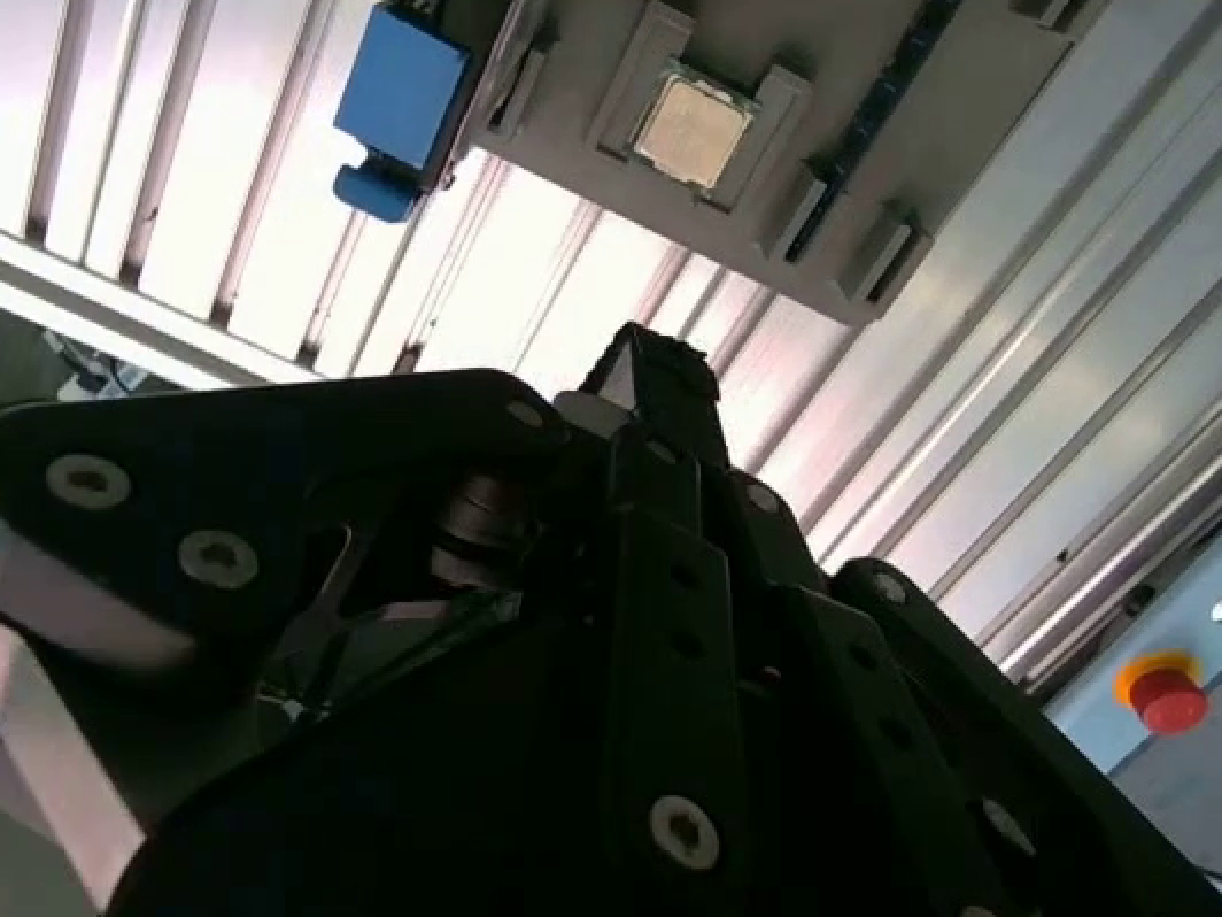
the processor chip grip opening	3 cm
